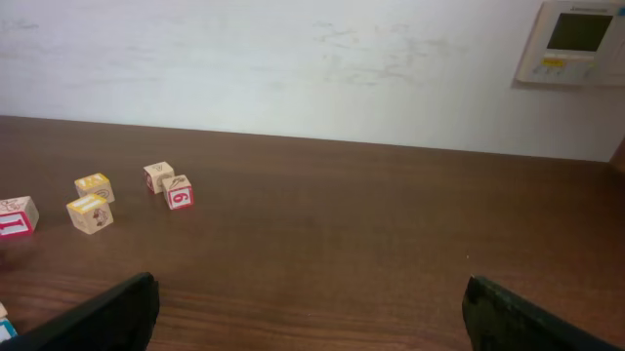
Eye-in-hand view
Distance of the surface at [266, 97] from the lens, in meters? Tell me briefly.
=> Depth: 0.609 meters.
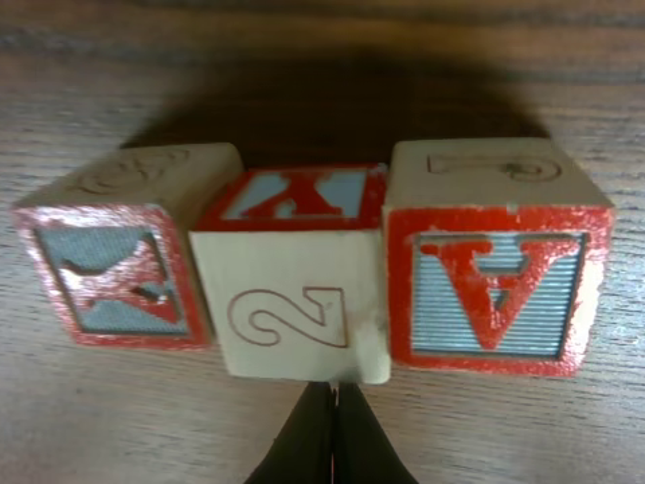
Distance of the surface at [317, 22] from the lens, in meters? Tell me briefly.
=> Depth: 0.078 meters.
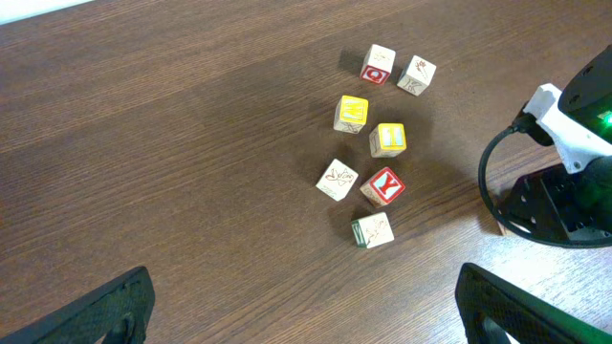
Distance of the surface at [182, 206] from the lens, in meters? Tell me briefly.
=> Depth: 0.327 meters.
